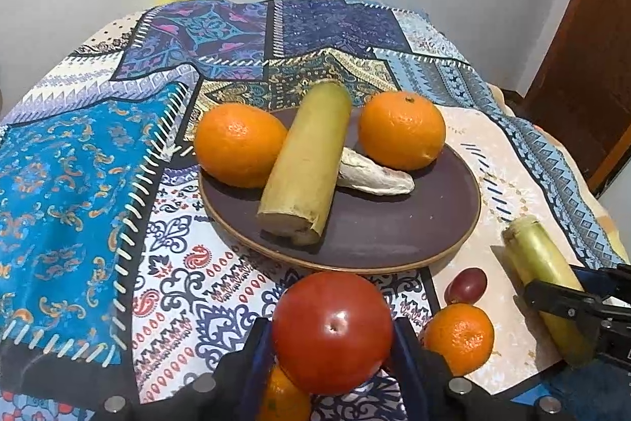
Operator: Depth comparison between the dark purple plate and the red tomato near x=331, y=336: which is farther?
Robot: the dark purple plate
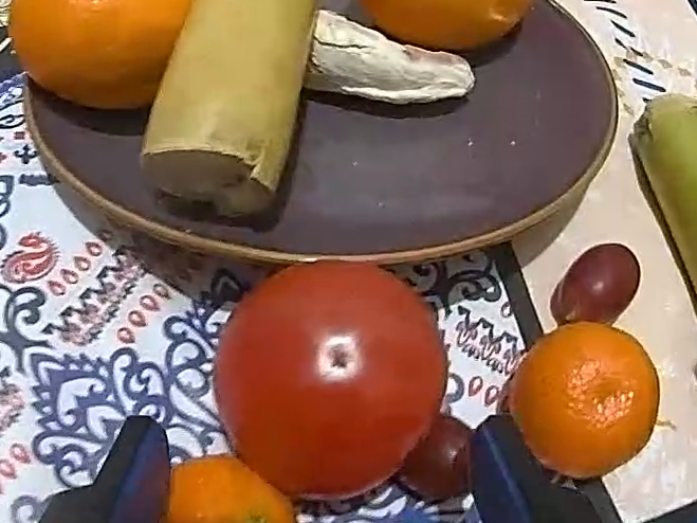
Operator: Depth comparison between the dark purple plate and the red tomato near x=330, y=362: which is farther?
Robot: the dark purple plate
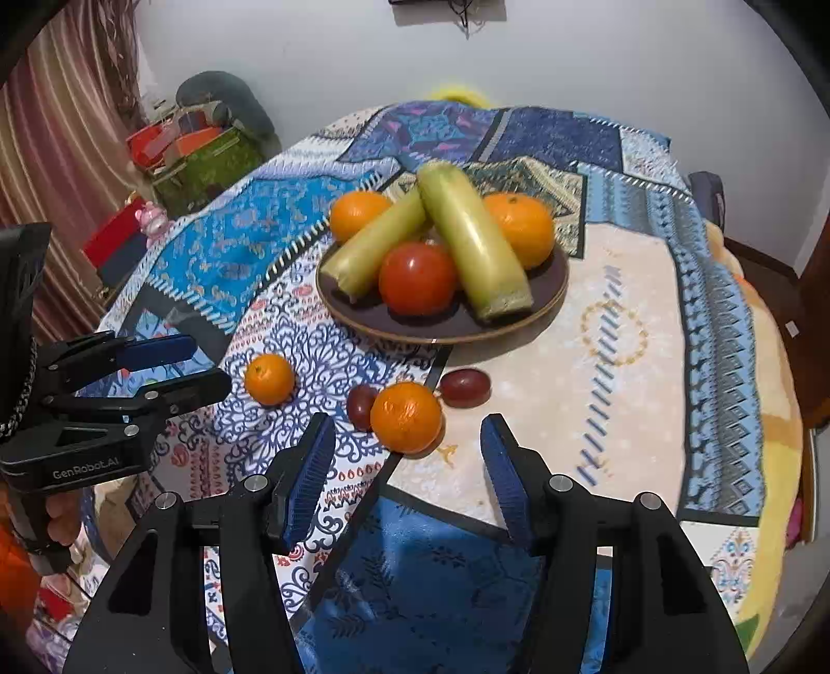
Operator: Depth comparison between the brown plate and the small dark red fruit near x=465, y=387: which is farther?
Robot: the brown plate
